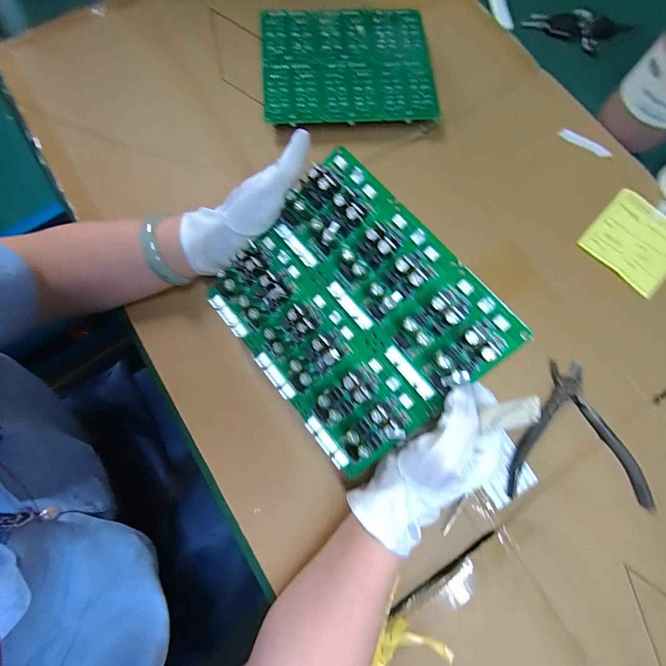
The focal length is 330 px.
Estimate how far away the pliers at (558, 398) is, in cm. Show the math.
Edges: (550, 360), (653, 510)
Actual size parallel to the image plane ~ 18.4 cm
Size in pixels = sqrt((653 - 550)**2 + (510 - 360)**2) = 182 px
Distance from the camera = focal length * actual size / size in pixels = 330 * 18.4 / 182 = 33.4 cm
